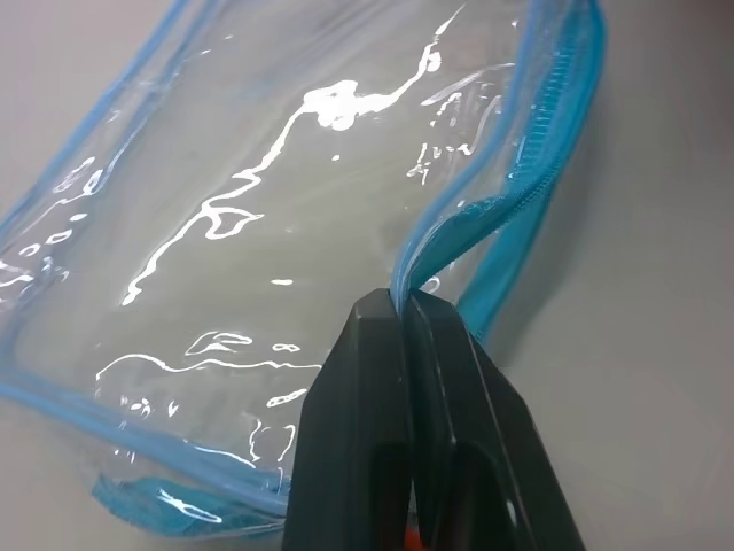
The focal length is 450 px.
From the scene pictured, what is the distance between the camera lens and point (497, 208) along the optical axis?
0.320ft

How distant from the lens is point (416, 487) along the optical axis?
2.61 inches

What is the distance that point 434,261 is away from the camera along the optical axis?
0.09 meters

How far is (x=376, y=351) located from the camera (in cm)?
6.8

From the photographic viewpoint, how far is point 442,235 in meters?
0.09

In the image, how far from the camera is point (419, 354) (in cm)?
7.2

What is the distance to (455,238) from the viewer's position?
0.303 ft

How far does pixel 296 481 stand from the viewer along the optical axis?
0.06m

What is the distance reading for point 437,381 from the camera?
0.212 ft
